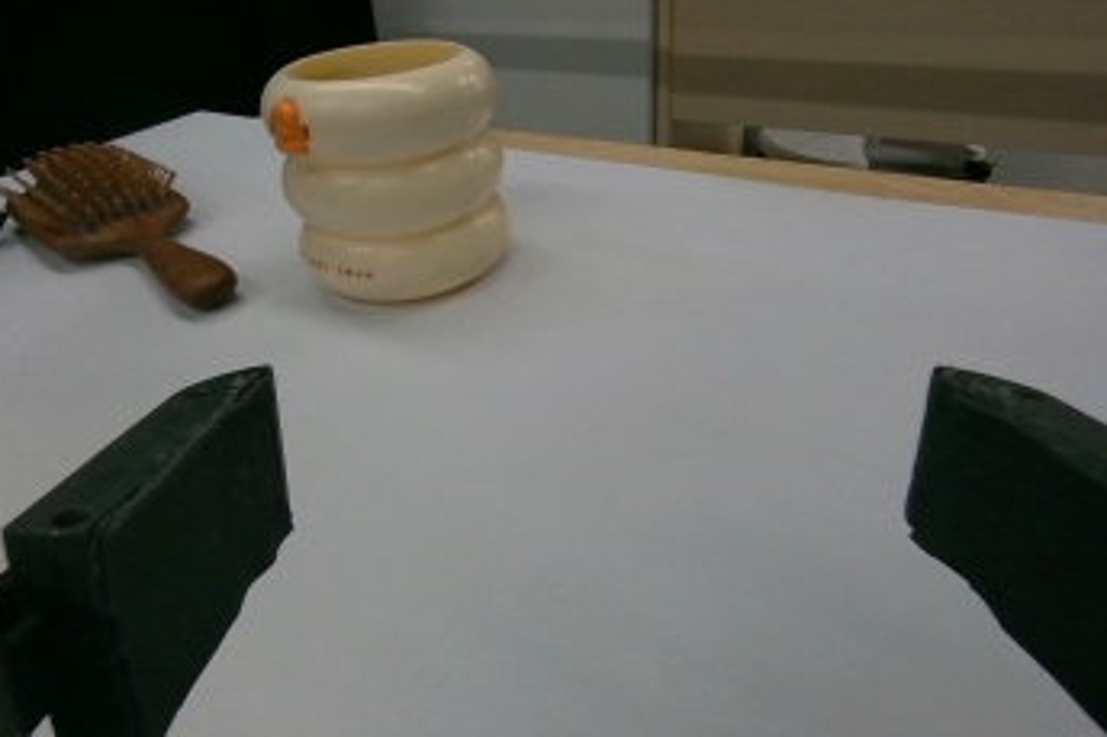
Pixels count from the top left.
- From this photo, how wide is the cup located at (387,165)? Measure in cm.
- I'd say 9.4 centimetres.
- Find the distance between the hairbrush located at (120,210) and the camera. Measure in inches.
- Looks like 15.7 inches.
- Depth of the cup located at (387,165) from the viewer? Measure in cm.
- The camera is 28.9 centimetres from the cup located at (387,165).
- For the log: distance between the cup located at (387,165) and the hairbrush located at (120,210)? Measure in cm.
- I'd say 20.7 centimetres.
